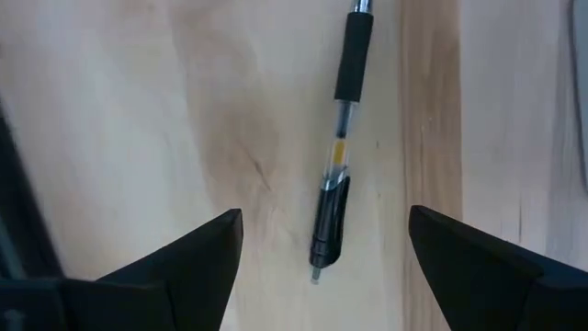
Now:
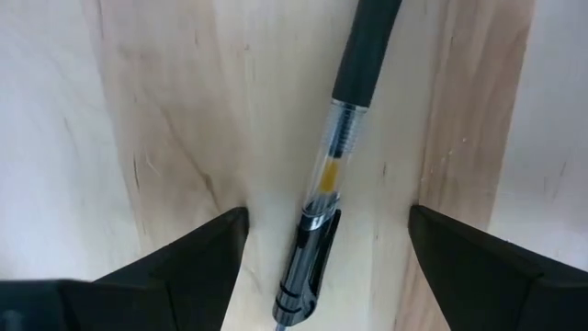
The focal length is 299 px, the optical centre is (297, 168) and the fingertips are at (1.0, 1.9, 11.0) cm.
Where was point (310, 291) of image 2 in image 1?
[335, 238]
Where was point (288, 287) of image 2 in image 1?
[318, 236]
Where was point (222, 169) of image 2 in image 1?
[267, 157]
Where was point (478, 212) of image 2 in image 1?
[450, 172]
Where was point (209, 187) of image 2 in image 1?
[258, 170]
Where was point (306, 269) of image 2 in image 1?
[330, 221]
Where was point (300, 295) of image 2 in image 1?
[328, 241]
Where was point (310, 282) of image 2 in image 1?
[334, 232]
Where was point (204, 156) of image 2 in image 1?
[254, 148]
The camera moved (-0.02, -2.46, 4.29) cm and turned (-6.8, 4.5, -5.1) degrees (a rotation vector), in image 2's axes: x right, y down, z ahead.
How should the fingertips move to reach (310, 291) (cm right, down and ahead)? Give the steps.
Same point in image 1: (335, 238)
Lens distortion: small
Corrected for the turn = (335, 238) rotated by (6.8, -4.5, 5.1) degrees = (306, 203)
Parallax in y = 203 - 291 = -88 px
Pixels from centre = 203 - 168 = 35 px
Depth = (focal length * move down - pixels from centre * move ahead) / parallax = (299 * (-2.46) - 35 * 4.29) / (-88) = (-735.54 - 150.15) / (-88) = -885.69 / (-88) = 10.1 cm
Right of the camera = (x - centre x) * depth / focal length = (310 - 297) * 10.1 / 299 = 0.4 cm
Down from the camera = (y - centre y) * depth / focal length = (291 - 168) * 10.1 / 299 = 4.2 cm
From the fingertips = (right, down, depth) - fingertips = (0.4, 4.2, 10.1) - (1.0, 1.9, 11.0) = (-0.6, 2.3, -0.9) cm
Between the fingers? no
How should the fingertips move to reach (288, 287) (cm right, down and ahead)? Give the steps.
Same point in image 1: (318, 236)
Lens distortion: small
Corrected for the turn = (318, 236) rotated by (6.8, -4.5, 5.1) degrees = (290, 200)
Parallax in y = 200 - 287 = -87 px
Pixels from centre = 200 - 168 = 32 px
Depth = (focal length * move down - pixels from centre * move ahead) / parallax = (299 * (-2.46) - 32 * 4.29) / (-87) = (-735.54 - 137.28) / (-87) = -872.82 / (-87) = 10.0 cm
Right of the camera = (x - centre x) * depth / focal length = (288 - 297) * 10.0 / 299 = -0.3 cm
Down from the camera = (y - centre y) * depth / focal length = (287 - 168) * 10.0 / 299 = 4.0 cm
From the fingertips = (right, down, depth) - fingertips = (-0.3, 4.0, 10.0) - (1.0, 1.9, 11.0) = (-1.3, 2.1, -1.0) cm
Between the fingers? maybe
